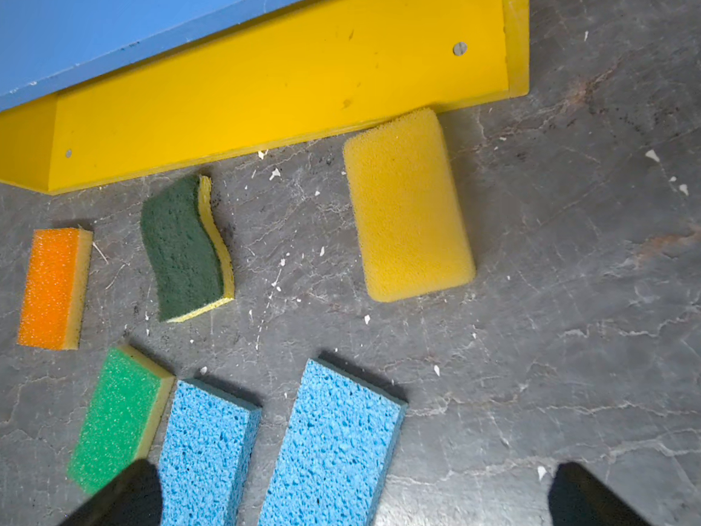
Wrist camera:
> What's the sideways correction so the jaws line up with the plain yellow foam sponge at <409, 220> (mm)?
right by 29 mm
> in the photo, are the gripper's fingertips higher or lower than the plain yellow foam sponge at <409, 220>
lower
